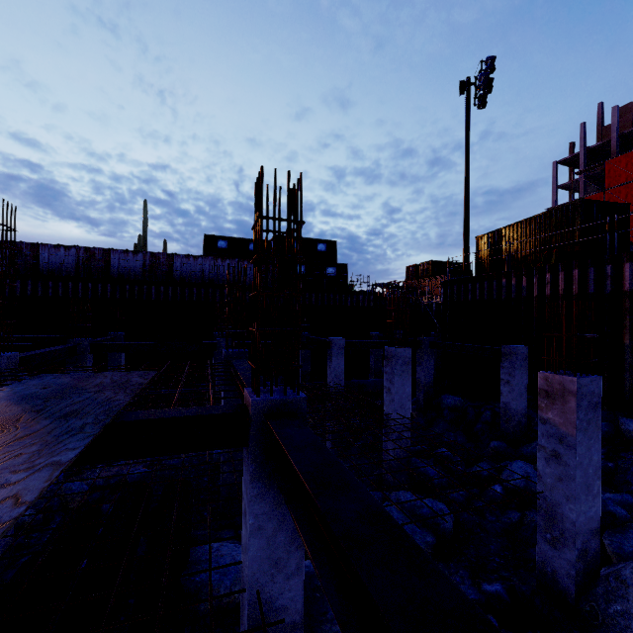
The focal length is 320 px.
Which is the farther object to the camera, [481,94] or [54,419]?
[481,94]

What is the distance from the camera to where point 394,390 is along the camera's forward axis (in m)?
9.64

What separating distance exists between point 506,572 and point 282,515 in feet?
19.0

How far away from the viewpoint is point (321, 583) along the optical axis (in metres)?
1.62

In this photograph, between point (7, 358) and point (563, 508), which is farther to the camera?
point (7, 358)

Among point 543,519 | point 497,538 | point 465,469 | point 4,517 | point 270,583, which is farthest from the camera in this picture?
point 465,469

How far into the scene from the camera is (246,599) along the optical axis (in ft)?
10.9

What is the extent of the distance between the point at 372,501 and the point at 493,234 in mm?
18743

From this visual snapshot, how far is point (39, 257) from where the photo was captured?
2064 centimetres

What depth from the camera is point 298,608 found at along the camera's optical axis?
3428mm

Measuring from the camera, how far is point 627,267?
33.7 ft

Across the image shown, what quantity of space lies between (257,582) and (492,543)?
20.9 feet

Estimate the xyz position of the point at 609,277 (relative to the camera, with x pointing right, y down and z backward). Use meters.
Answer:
(9.95, -1.33, -10.73)

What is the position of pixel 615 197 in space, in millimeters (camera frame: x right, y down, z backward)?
(39526, -15745, -41812)

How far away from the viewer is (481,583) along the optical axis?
5.80 meters

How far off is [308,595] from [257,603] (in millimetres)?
1372

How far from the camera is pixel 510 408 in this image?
450 inches

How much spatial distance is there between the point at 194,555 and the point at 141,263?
21.6 meters

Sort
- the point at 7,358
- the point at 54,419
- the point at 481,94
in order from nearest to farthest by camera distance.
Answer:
the point at 54,419
the point at 7,358
the point at 481,94

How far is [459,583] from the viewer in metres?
5.88

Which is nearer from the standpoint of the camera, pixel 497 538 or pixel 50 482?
pixel 50 482

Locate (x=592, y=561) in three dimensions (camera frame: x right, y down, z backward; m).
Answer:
(4.40, 3.89, -5.04)

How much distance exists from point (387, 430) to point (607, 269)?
933 centimetres
